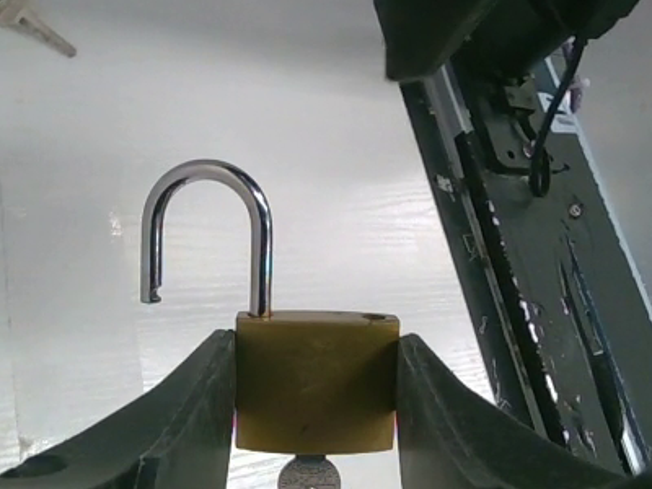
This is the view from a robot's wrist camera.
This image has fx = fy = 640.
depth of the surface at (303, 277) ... 32 cm
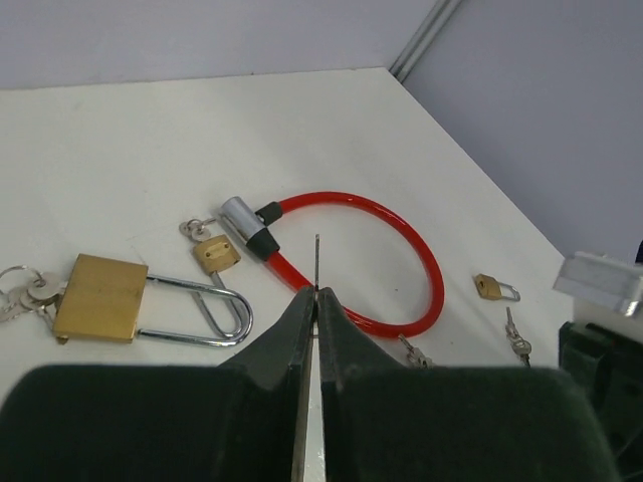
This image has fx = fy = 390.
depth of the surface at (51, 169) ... 30 cm
